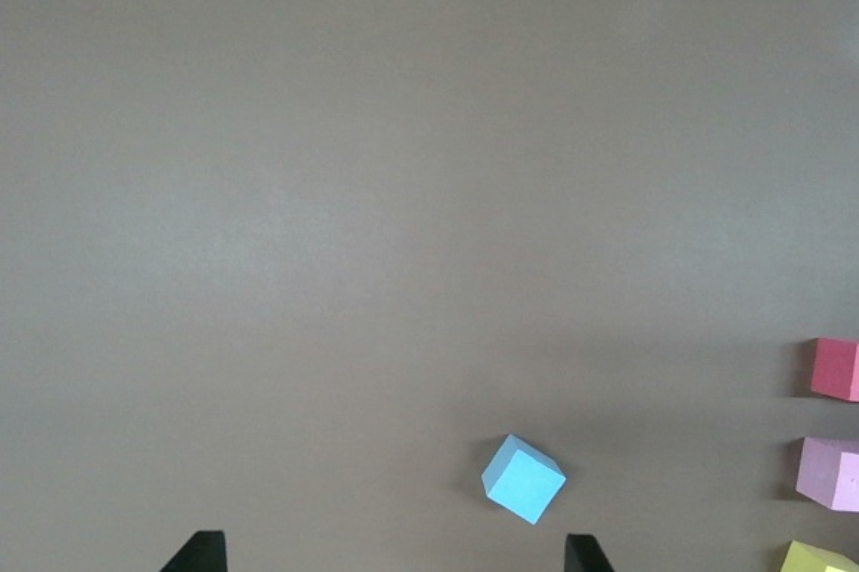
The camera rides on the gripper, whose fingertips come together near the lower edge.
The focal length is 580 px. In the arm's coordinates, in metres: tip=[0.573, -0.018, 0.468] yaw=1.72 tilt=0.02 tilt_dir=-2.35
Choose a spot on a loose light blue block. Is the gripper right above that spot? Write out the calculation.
Loose light blue block: at (525, 479)
Spot straight below the gripper: (426, 374)
Error right in the picture ≈ 0.099 m
Error up in the picture ≈ -0.103 m
Picture right, in the arm's axes = (cos(yaw), sin(yaw)) = (cos(1.72), sin(1.72)) = (-0.149, 0.989)
Picture up, in the arm's axes = (-sin(yaw), cos(yaw)) = (-0.989, -0.149)
Move = error right · picture right + error up · picture up = 0.099 · (-0.149, 0.989) + (-0.103) · (-0.989, -0.149) = (0.087, 0.113) m
New position = tip + move = (0.573, -0.018) + (0.087, 0.113) = (0.660, 0.095) m
Length of the move = √(0.087² + 0.113²) = 0.143 m
Lined up (within 0.02 m)? 0.143 ≥ 0.02, so no
